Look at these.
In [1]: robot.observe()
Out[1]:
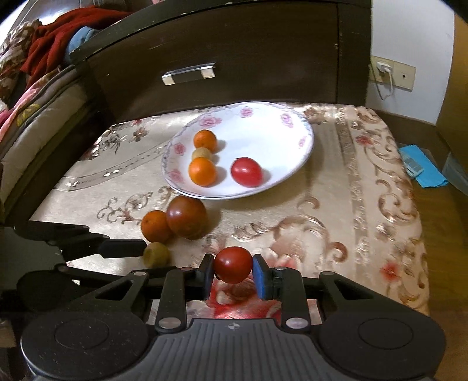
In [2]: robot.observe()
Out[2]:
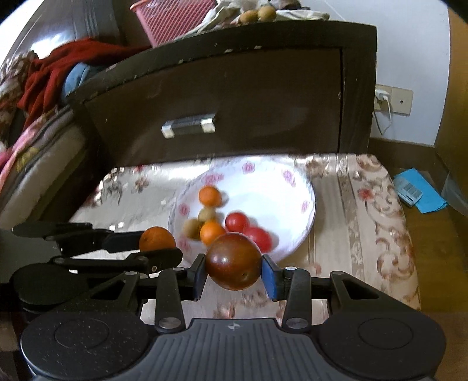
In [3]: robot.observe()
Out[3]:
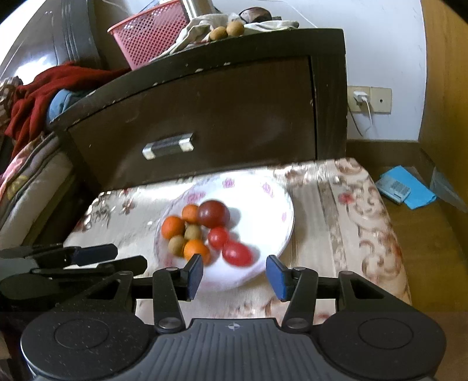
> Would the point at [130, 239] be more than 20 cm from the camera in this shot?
Yes.
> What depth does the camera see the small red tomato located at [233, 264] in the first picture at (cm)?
13.6 cm.
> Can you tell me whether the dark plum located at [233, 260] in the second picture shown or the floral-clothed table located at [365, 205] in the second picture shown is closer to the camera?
The dark plum.
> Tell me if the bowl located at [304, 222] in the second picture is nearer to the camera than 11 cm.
No.
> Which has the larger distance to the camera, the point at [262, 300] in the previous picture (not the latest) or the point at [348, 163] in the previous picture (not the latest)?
The point at [348, 163] in the previous picture (not the latest).
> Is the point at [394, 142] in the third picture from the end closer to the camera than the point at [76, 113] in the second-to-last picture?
Yes.
